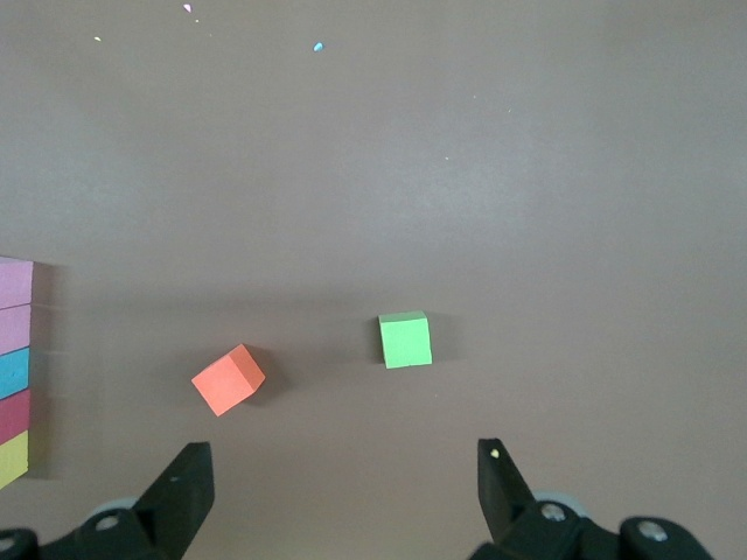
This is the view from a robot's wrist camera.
Tell me the width of the orange block in the real world. Roughly is fine. Spell it out. Eight centimetres.
The orange block — depth? Roughly is fine. Spell it out. Fifty-eight centimetres.
Tell me the distance between the orange block near (x=228, y=379) and the green cube near (x=405, y=341). Roughly is fine. Spell it out. Twenty-three centimetres.
